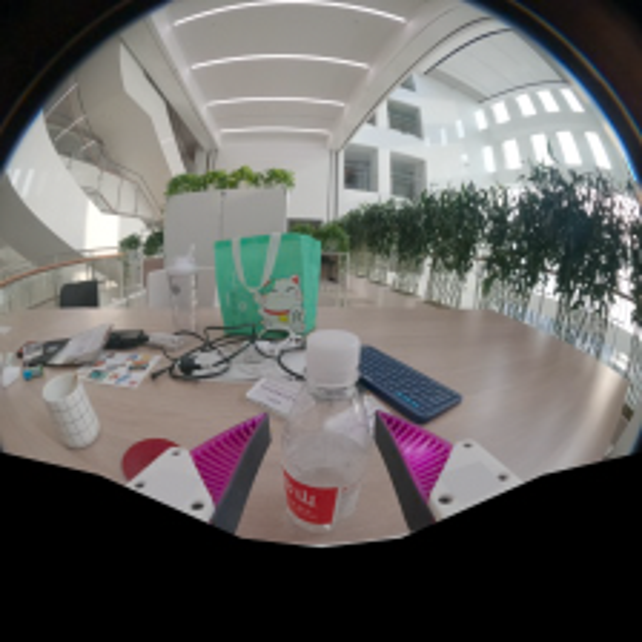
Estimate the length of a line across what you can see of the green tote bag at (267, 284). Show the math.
Real size ≈ 21.9 cm
Edge pixels: (267, 236), (267, 328)
Size in pixels = 328 - 236 = 92 px
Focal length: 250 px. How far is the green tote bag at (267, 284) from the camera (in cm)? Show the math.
Depth = focal length * real size / size in pixels = 250 * 21.9 / 92 = 59.5 cm
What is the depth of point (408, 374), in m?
0.440
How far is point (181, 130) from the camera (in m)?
4.176
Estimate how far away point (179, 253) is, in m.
2.504
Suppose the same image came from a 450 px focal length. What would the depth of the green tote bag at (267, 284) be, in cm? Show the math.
Depth = focal length * real size / size in pixels = 450 * 21.9 / 92 = 107.1 cm
